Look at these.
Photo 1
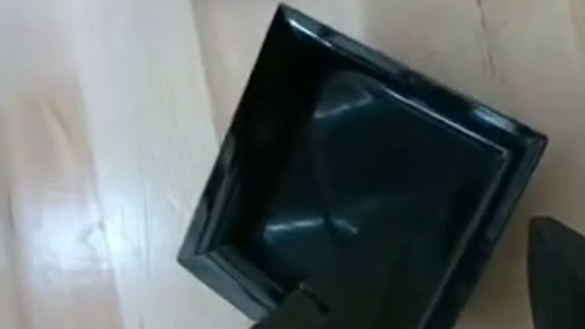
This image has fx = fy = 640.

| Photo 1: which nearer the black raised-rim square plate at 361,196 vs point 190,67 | The black raised-rim square plate at 361,196 |
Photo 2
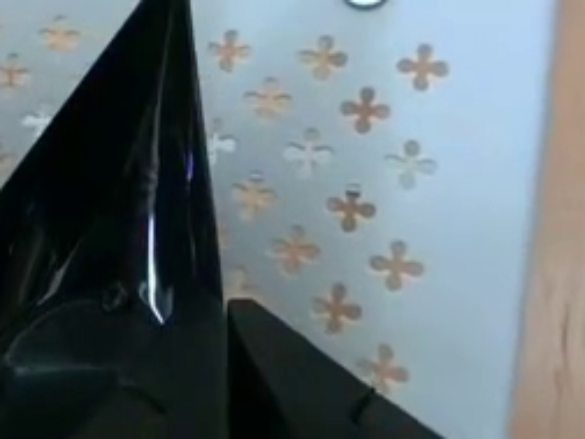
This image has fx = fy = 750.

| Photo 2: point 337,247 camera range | 0.121 metres |
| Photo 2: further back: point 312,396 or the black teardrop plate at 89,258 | The black teardrop plate at 89,258 |
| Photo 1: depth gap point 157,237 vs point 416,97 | 0.055 metres |
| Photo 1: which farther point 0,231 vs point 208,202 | Point 0,231 |
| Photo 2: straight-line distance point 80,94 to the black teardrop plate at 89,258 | 0.026 metres |
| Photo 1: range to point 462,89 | 0.123 metres |
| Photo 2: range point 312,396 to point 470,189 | 0.056 metres |
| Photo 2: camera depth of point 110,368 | 0.111 metres |
